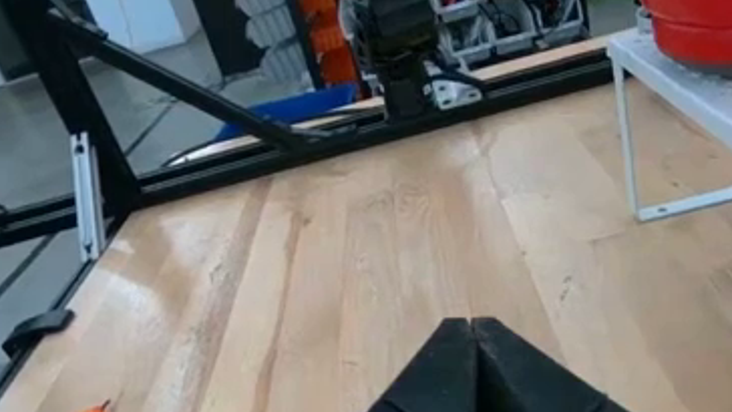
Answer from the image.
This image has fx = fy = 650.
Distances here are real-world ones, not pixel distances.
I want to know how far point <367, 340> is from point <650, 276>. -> 19.3 cm.
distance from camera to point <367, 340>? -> 44.1 cm.
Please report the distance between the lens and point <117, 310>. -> 58.8 cm.
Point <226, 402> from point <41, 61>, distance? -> 48.1 cm.
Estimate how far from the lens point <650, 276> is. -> 41.3 cm.
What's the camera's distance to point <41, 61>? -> 72.0 cm.
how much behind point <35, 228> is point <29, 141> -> 342.3 cm.
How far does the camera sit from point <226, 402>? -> 42.7 cm.
